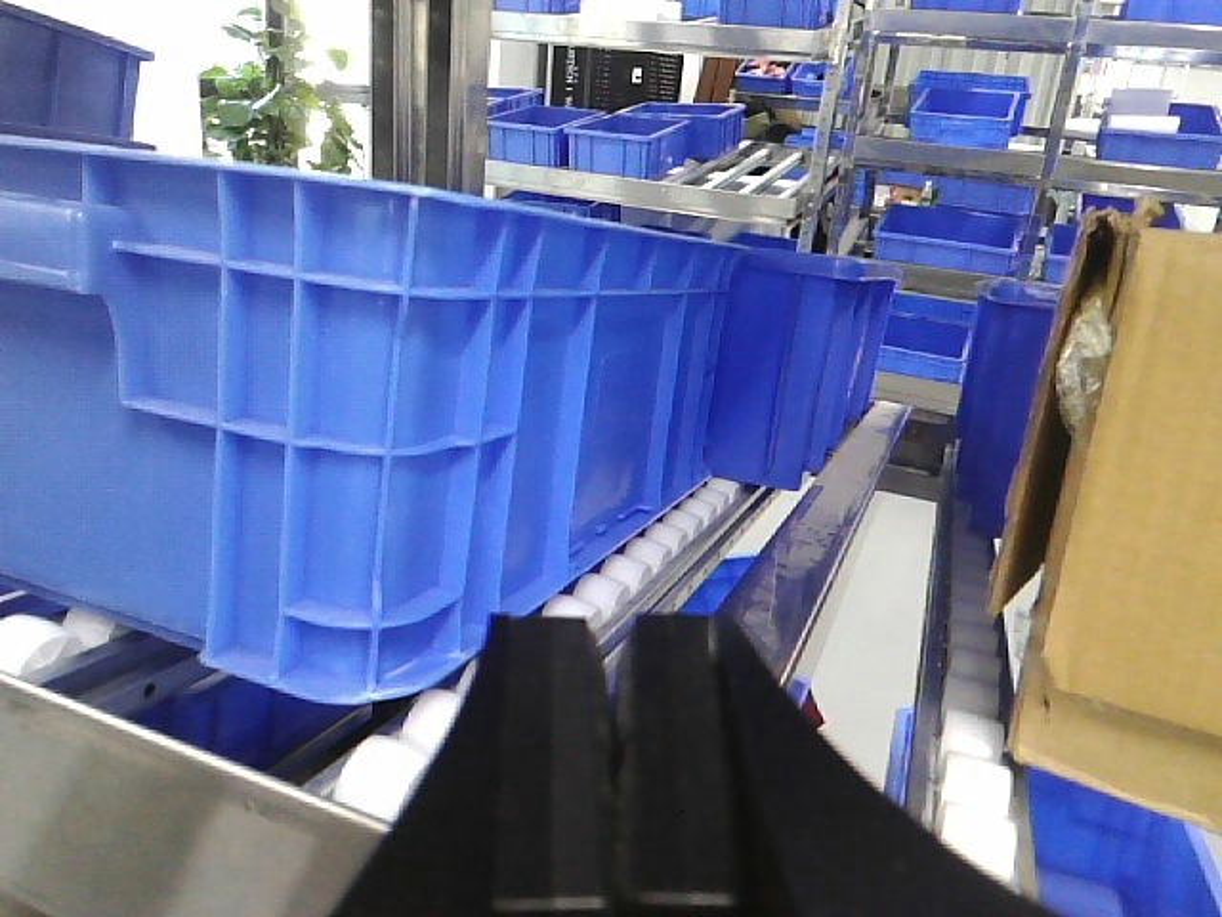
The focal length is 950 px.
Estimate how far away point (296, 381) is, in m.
0.29
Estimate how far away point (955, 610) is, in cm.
51.2
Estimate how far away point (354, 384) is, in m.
0.29
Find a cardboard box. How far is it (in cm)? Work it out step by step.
Position in the image: (1114, 501)
Edge pixels: (1106, 213), (1106, 789)
Span in pixels = 789 - 213 = 576 px
Physical span ≈ 20.4 cm
Depth = focal length × physical span / span in pixels = 950 × 20.4 / 576 = 33.6 cm
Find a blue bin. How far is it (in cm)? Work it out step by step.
Position in the image: (1016, 314)
Edge pixels: (969, 504), (1021, 283)
Span in pixels = √((1021 - 969)² + (504 - 283)²) = 227 px
Physical span ≈ 15.6 cm
Depth = focal length × physical span / span in pixels = 950 × 15.6 / 227 = 65.3 cm
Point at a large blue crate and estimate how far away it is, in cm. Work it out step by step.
Position in the image: (281, 457)
Edge pixels: (302, 694), (370, 182)
Span in pixels = √((370 - 302)² + (694 - 182)²) = 516 px
Physical span ≈ 16.3 cm
Depth = focal length × physical span / span in pixels = 950 × 16.3 / 516 = 30.0 cm
